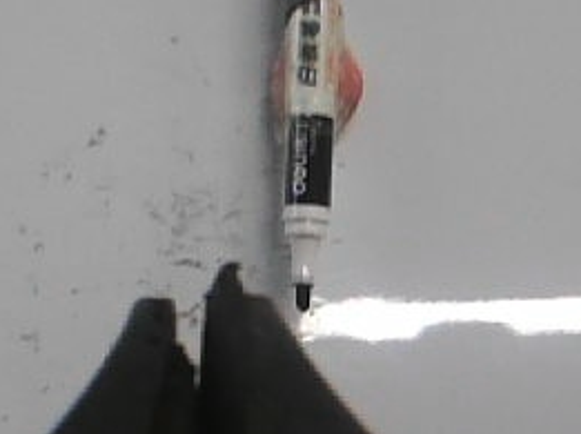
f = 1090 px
The spot at (386, 90) sits 0.361 m from the camera.
The estimated distance from the spot at (110, 301) to the spot at (386, 90) is 0.113 m.
Relative to the camera, the spot at (170, 212) sits at a depth of 0.354 m.
The segment joining the spot at (96, 279) and the spot at (450, 92) has a length of 0.131 m.
The scene depth at the spot at (110, 301) is 0.349 m.
The 3D distance between the spot at (72, 214) and the spot at (170, 212) comes to 0.032 m.
The spot at (450, 92) has a depth from the camera of 0.362 m.
